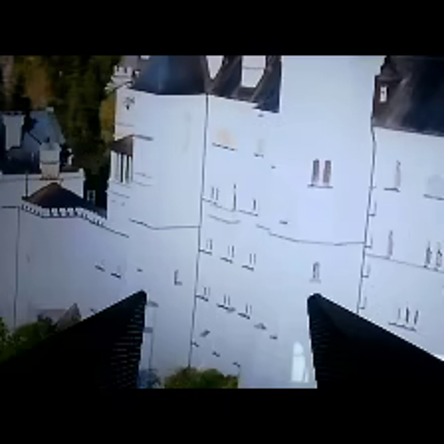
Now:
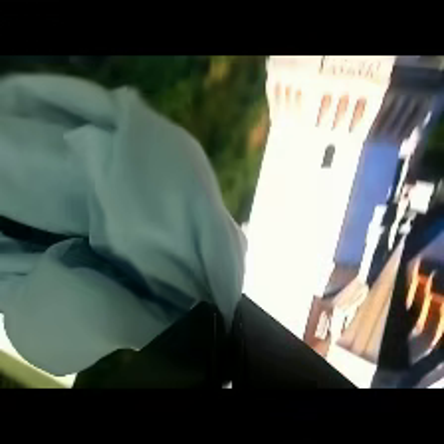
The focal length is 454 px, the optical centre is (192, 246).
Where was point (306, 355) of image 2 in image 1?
on the gripper
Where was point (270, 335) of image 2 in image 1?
on the gripper
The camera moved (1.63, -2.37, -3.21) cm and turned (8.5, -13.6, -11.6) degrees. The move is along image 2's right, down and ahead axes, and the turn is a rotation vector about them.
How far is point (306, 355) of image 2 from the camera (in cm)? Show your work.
In image 1: it moves with the camera, so can't triangulate
Depth by eye ≈ 11.8 cm
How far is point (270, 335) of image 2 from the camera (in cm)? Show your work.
In image 1: it moves with the camera, so can't triangulate
Depth by eye ≈ 13.3 cm
